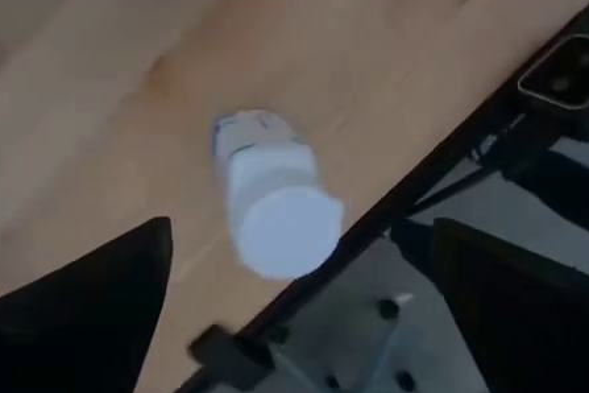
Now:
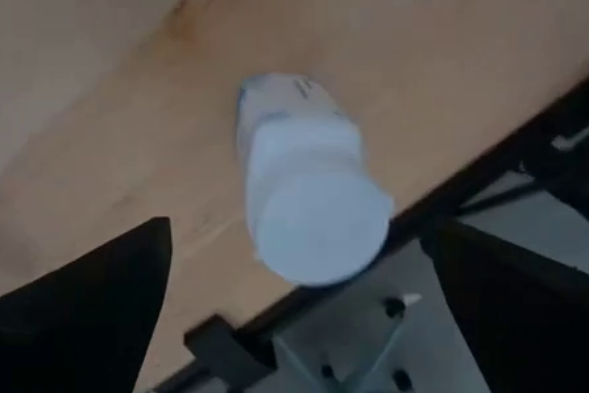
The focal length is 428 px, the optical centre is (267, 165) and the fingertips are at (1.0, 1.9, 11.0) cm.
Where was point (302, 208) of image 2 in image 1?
[272, 218]
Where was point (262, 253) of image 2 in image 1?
[244, 257]
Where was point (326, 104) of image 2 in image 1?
[284, 133]
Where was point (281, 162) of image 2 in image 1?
[253, 185]
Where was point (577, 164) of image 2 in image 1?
[508, 153]
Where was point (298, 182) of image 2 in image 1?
[267, 198]
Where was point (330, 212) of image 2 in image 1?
[294, 220]
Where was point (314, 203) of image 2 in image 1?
[281, 213]
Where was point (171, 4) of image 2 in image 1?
[152, 60]
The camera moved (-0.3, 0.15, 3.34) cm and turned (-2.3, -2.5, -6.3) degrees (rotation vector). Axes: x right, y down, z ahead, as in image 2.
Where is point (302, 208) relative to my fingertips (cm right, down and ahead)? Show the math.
In image 1: (272, 218)
Lens distortion: small, but the point shifts too little to triangulate reliably
Depth: about 12.0 cm
Right of the camera = (x - centre x) * depth / focal length = (302 - 267) * 12.0 / 428 = 1.0 cm
Down from the camera = (y - centre y) * depth / focal length = (208 - 165) * 12.0 / 428 = 1.2 cm
From the fingertips = (right, down, depth) - fingertips = (1.0, 1.2, 12.0) - (1.0, 1.9, 11.0) = (0.0, -0.7, 1.0) cm
Would the fingertips close on that exact spot? maybe
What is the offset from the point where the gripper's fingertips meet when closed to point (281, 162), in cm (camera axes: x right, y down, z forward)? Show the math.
In image 1: (253, 185)
Lens distortion: small, but the point shifts too little to triangulate reliably
Depth: about 12.8 cm
Right of the camera = (x - centre x) * depth / focal length = (281 - 267) * 12.8 / 428 = 0.4 cm
Down from the camera = (y - centre y) * depth / focal length = (162 - 165) * 12.8 / 428 = -0.1 cm
From the fingertips = (right, down, depth) - fingertips = (0.4, -0.1, 12.8) - (1.0, 1.9, 11.0) = (-0.6, -2.0, 1.8) cm
Would the fingertips close on that exact spot? no
